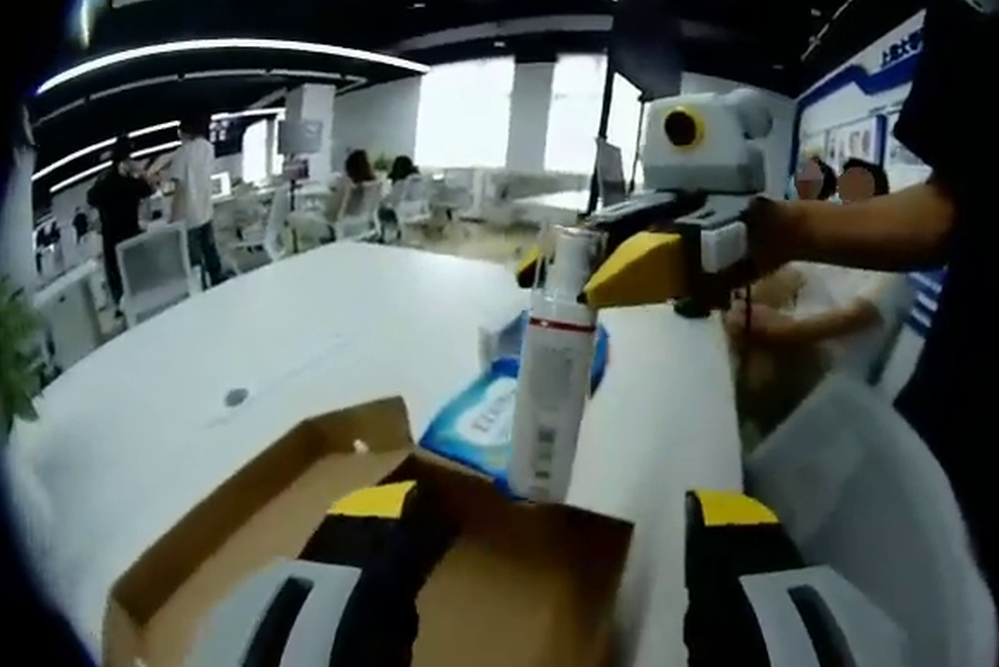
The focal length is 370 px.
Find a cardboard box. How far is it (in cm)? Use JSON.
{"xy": [514, 605], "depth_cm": 20.3}
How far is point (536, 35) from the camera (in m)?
3.61
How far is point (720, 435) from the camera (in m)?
0.40
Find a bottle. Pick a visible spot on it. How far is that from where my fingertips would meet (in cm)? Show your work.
Where the fingertips would meet: at (547, 462), depth: about 12.4 cm
Bottle: at (560, 335), depth: about 14.3 cm
Forward = object depth - fingertip depth = 14.3 - 12.4 = 1.9 cm
Right of the fingertips: about 0.5 cm
Down from the fingertips: about -4.5 cm
Distance = sqrt(forward^2 + right^2 + down^2) = sqrt(1.9^2 + 0.5^2 + (-4.5)^2) = 4.9 cm
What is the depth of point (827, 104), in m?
2.16
